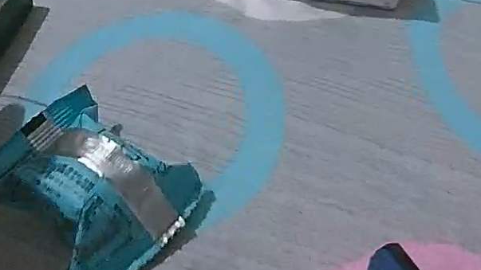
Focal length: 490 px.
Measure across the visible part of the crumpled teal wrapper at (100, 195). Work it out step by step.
Actual size ≈ 6.1 cm
Opposite edges: (25, 122), (161, 254)
Size in pixels = √((161 - 25)² + (254 - 122)²) = 190 px
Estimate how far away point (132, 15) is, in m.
0.21
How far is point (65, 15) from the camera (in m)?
0.21
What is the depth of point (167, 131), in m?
0.18
